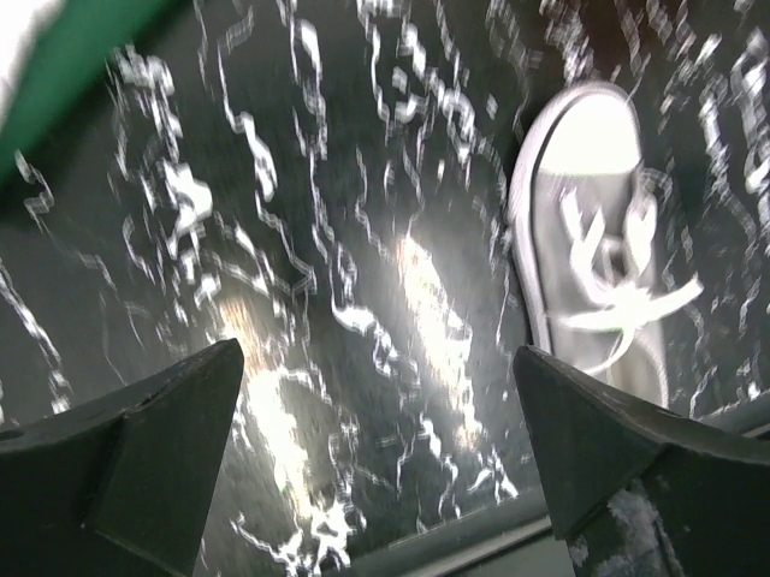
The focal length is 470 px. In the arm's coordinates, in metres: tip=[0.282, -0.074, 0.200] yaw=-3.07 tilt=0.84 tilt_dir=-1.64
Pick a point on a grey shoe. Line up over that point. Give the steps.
Grey shoe: at (581, 203)
Where the gripper would land: (340, 309)
Offset right in the image ≈ 0.153 m
Offset up in the image ≈ 0.074 m
Image right, in the arm's axes = (cos(yaw), sin(yaw)) = (cos(-3.07), sin(-3.07)) = (-0.997, -0.072)
Image up, in the arm's axes = (-sin(yaw), cos(yaw)) = (0.072, -0.997)
Move = offset right × image right + offset up × image up = 0.153 × (-0.997, -0.072) + 0.074 × (0.072, -0.997) = (-0.147, -0.085) m
New position = tip + move = (0.282, -0.074) + (-0.147, -0.085) = (0.135, -0.159) m
Distance to move = √((-0.147)² + (-0.085)²) = 0.170 m
Already lined up (within 0.02 m)? 0.170 ≥ 0.02, so no
